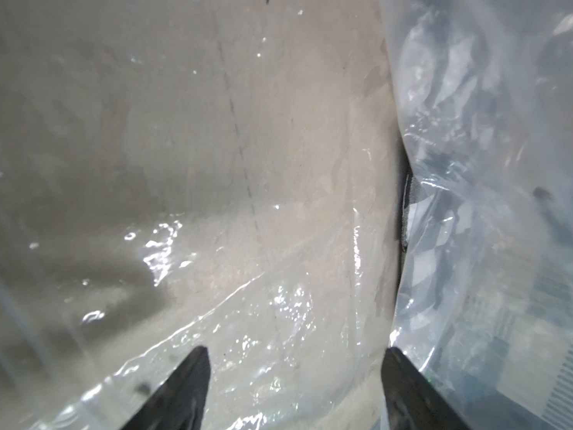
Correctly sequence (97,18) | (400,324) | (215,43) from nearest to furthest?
(97,18) < (215,43) < (400,324)

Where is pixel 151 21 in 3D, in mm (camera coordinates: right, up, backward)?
(-42, 56, -83)

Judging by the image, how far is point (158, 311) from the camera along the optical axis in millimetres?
109

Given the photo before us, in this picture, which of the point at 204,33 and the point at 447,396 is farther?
the point at 447,396

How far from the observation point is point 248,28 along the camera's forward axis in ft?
0.336

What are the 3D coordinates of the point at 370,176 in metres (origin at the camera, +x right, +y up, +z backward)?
(0.060, 0.026, -0.181)

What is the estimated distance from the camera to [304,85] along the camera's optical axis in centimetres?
12.6

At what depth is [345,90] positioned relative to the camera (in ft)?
0.475

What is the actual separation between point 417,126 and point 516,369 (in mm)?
685

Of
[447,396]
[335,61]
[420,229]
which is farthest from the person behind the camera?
[447,396]

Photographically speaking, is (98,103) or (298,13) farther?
(298,13)

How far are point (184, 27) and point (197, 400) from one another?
109 mm

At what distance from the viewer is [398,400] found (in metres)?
0.084

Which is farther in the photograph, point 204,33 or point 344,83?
point 344,83

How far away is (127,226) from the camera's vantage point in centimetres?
9.4

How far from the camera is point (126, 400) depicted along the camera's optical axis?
0.110 m

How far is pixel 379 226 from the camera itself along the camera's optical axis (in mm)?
208

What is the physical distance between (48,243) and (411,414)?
0.390ft

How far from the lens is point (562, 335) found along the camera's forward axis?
50.7 cm

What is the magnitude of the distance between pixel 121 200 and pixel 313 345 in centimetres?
15.7

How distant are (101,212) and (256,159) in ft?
0.198

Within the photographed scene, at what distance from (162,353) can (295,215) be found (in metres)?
0.085

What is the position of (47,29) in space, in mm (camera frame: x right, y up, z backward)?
(-61, 45, -71)
